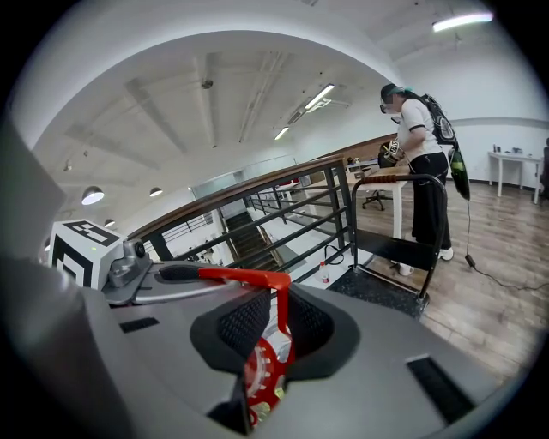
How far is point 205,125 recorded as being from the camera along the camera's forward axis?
323.9cm

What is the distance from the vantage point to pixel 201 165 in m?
5.20

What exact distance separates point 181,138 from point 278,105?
3478mm

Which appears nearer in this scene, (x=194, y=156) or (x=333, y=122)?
(x=333, y=122)

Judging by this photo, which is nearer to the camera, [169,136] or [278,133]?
[169,136]

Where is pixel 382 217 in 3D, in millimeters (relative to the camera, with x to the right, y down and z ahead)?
(1612, -65, 1674)

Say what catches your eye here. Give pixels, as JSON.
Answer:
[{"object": "cap", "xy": [262, 377]}, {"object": "handle", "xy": [249, 276]}]

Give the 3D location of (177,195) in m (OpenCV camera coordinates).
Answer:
(-4.652, -1.210, 5.190)

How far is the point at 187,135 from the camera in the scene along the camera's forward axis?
3488mm

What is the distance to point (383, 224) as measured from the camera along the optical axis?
150.4 centimetres

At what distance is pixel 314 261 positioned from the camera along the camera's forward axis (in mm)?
1240

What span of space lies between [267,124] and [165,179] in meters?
5.06

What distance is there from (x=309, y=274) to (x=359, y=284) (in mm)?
363

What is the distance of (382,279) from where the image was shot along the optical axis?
671 millimetres

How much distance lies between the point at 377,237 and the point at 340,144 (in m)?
4.81

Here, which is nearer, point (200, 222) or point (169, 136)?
point (169, 136)

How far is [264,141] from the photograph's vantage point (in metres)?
5.75

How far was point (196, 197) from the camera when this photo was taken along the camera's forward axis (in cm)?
564.3
